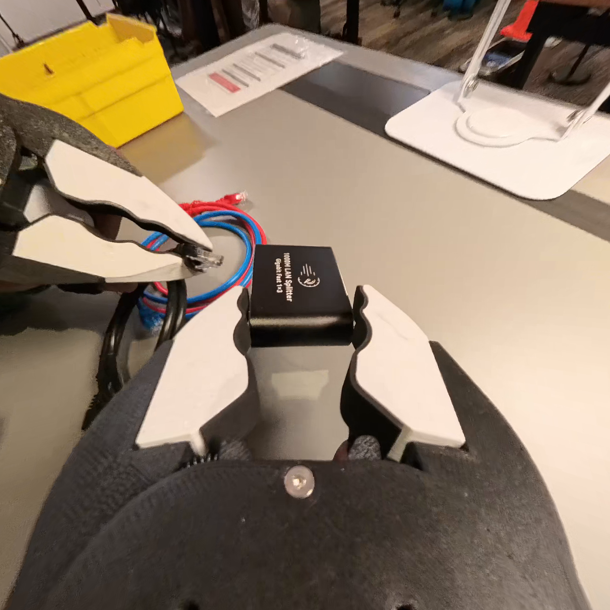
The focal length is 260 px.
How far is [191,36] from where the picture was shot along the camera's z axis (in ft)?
5.741

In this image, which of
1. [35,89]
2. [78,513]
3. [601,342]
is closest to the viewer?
[78,513]

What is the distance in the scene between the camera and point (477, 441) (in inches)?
2.38

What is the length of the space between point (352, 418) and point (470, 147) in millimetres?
369

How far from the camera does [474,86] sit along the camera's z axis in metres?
0.334

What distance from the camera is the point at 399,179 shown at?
0.989 ft

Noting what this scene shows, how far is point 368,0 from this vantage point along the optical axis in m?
3.227

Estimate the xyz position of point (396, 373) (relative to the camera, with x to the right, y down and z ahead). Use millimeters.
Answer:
(28, 21, 78)

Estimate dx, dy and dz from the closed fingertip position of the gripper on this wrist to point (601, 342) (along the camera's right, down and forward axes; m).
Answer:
(0.220, 0.036, 0.045)

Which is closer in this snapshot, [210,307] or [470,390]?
[470,390]

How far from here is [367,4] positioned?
315.8cm

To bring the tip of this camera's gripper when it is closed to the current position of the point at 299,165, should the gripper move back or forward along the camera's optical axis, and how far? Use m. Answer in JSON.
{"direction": "forward", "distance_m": 0.197}

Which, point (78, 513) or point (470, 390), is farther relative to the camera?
point (470, 390)

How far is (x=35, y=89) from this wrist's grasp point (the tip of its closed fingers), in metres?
0.470

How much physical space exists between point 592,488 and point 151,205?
1.020 ft

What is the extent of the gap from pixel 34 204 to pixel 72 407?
0.556 ft

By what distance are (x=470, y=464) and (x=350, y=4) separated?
2784 millimetres

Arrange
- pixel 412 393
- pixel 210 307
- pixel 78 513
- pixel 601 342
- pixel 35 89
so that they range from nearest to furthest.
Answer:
pixel 78 513
pixel 412 393
pixel 210 307
pixel 601 342
pixel 35 89

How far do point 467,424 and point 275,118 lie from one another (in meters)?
0.485

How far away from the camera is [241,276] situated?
25.0 cm

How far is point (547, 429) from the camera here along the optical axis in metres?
0.168

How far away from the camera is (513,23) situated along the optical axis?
7.778ft

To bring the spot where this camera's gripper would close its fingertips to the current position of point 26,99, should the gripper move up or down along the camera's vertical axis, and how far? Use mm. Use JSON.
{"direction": "up", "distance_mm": 256}

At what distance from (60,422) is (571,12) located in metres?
1.880

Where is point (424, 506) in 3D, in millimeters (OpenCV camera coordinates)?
(22, 37, 46)

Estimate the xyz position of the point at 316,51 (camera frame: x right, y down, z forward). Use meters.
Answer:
(0.023, -0.504, 0.508)

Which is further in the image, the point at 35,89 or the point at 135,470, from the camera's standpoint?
the point at 35,89
